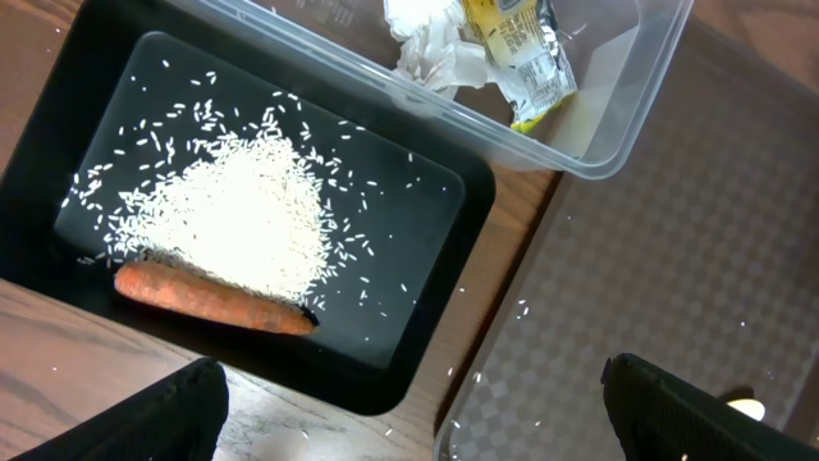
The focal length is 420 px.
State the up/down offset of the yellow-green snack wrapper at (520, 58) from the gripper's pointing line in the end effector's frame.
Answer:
54 millimeters up.
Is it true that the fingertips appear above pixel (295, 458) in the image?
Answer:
Yes.
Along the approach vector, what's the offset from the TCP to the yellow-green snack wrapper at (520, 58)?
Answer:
About 235 millimeters.
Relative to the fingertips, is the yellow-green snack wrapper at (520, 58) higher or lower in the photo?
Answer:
Higher.
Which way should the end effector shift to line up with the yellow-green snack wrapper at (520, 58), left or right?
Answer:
Right.
